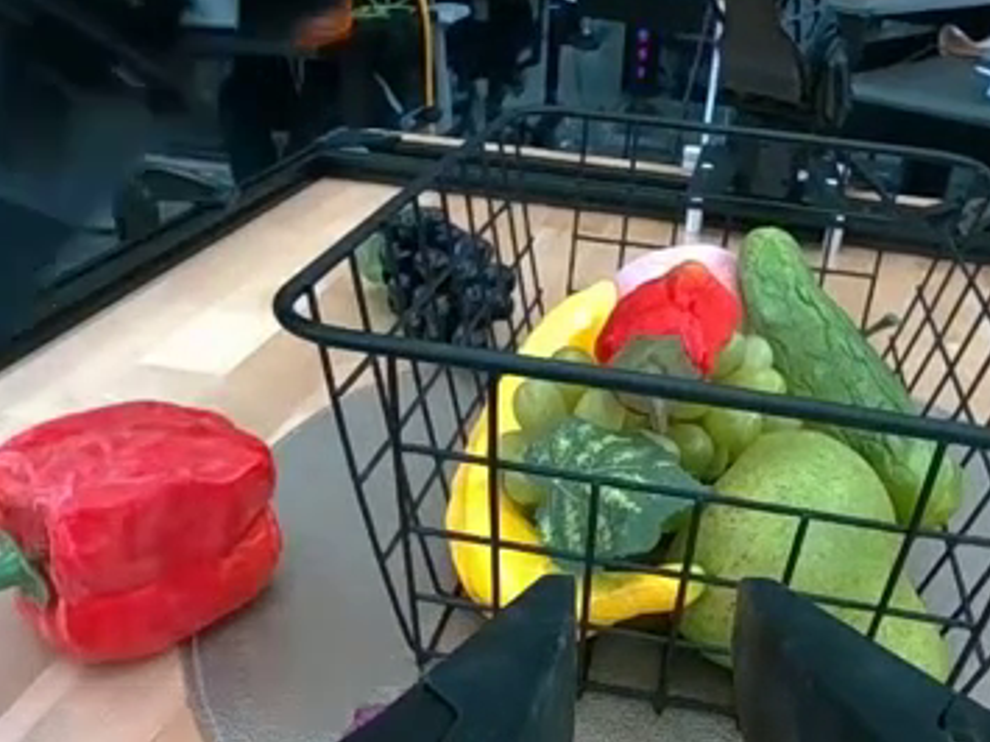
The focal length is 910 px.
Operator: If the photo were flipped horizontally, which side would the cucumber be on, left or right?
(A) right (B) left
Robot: (B)
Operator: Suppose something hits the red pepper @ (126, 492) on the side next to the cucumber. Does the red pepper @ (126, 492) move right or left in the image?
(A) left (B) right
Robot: (A)
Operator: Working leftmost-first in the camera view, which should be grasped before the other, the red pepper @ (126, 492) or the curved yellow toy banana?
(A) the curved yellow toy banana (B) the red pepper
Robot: (B)
